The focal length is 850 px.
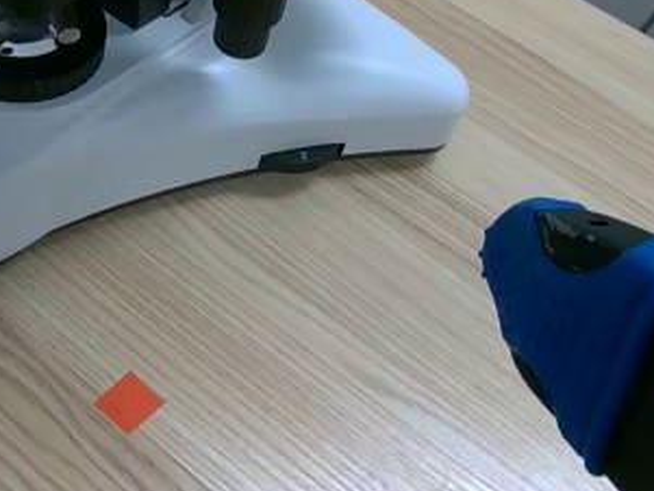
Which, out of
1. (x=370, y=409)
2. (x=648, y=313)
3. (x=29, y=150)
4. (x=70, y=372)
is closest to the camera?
(x=648, y=313)

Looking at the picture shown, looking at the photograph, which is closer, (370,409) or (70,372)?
(70,372)

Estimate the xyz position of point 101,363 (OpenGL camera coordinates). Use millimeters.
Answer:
(-90, -47, -331)

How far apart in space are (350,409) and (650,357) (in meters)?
0.261

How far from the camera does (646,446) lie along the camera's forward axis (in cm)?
9.7

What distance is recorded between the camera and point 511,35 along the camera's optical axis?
1.691ft

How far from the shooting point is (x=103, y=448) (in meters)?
0.313

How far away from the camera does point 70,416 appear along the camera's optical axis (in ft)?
1.037

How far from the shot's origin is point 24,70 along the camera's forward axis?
0.967 ft

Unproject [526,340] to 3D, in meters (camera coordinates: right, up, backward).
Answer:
(0.026, -0.012, -0.115)

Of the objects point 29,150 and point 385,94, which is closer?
point 29,150

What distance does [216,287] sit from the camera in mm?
365

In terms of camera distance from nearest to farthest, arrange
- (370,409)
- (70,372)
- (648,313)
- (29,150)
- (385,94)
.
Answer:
(648,313), (29,150), (70,372), (370,409), (385,94)

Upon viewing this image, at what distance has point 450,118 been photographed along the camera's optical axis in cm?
41.7

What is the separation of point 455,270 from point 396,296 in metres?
0.035

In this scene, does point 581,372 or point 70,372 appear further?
point 70,372

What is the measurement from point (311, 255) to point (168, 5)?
127 millimetres

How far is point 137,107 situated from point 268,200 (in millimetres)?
92

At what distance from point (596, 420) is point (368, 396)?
10.07 inches

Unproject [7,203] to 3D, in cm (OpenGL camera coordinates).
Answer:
(-11.9, 1.6, -30.5)

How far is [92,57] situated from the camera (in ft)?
1.008

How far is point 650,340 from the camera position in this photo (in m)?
0.094

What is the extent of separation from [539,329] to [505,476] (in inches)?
10.08
